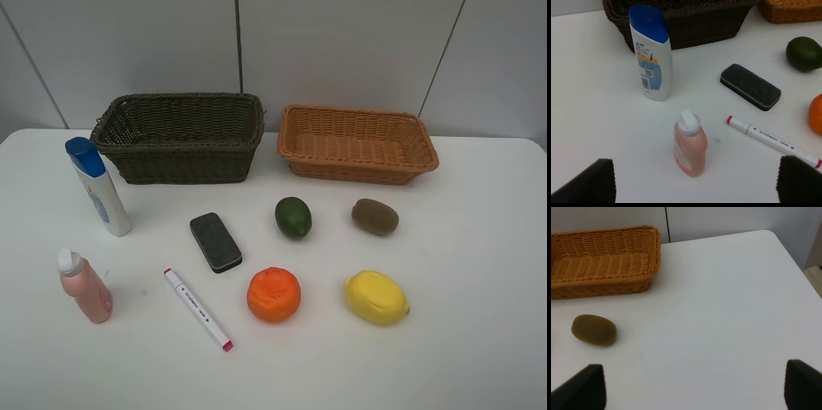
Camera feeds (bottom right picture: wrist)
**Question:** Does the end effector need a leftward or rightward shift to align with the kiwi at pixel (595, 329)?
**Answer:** Should be left.

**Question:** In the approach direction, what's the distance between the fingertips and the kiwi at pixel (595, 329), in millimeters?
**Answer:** Roughly 287 millimeters ahead of the tips.

